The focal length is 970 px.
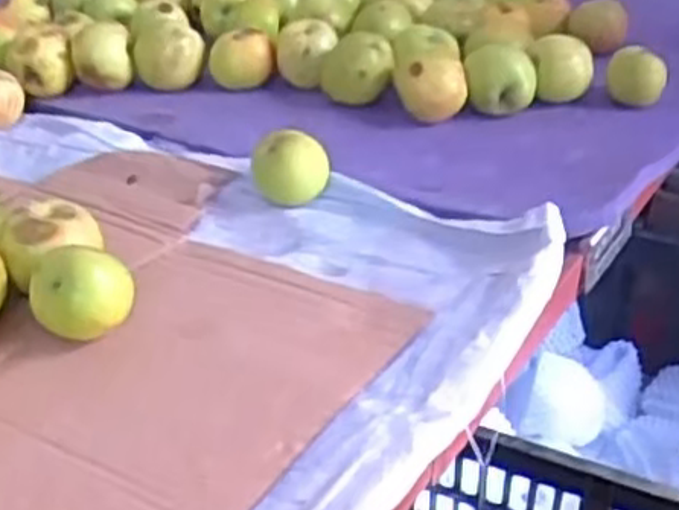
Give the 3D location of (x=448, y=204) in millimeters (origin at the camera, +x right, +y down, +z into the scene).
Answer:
(81, -36, 733)

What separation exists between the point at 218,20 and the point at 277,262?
0.388 meters

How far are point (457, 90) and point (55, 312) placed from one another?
0.414 metres

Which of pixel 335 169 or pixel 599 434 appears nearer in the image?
pixel 335 169

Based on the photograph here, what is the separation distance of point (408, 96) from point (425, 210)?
0.159 m

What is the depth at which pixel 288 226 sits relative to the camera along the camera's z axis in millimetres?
746

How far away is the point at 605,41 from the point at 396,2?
20.2 cm

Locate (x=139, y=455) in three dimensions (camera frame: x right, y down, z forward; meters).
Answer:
(-0.109, 0.110, 0.520)

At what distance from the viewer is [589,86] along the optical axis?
0.878 metres

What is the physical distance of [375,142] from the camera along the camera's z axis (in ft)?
2.741

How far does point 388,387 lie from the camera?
572 mm

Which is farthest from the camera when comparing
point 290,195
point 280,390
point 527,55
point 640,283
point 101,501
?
point 640,283

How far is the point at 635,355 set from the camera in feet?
3.166

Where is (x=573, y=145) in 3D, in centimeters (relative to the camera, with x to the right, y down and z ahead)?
(19.0, -8.8, 81.1)

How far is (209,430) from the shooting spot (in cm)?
54.0

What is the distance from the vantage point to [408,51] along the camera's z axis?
2.864 feet

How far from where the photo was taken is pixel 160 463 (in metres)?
0.518

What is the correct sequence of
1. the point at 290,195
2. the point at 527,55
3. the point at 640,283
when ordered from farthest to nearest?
the point at 640,283 > the point at 527,55 > the point at 290,195

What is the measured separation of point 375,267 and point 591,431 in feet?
1.207

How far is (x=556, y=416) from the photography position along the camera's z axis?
92.0 centimetres

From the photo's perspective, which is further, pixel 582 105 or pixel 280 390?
pixel 582 105

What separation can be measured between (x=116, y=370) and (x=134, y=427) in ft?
0.171

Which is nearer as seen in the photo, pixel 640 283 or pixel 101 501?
pixel 101 501
